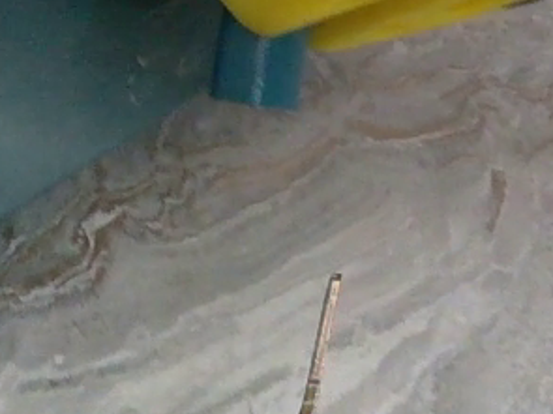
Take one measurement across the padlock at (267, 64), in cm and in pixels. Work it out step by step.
Physical span ≈ 1.2 cm
Endpoints: (214, 55), (302, 71)
Apparent span = sqrt((302 - 214)^2 + (71 - 55)^2) = 89 px
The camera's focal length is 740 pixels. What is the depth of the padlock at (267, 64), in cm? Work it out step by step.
Distance from the camera = focal length * physical span / apparent span = 740 * 1.2 / 89 = 10.0 cm
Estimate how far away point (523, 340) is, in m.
0.192
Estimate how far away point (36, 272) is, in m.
0.148
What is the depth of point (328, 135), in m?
0.199
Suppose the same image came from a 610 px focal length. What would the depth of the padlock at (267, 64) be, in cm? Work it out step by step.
Distance from the camera = focal length * physical span / apparent span = 610 * 1.2 / 89 = 8.2 cm
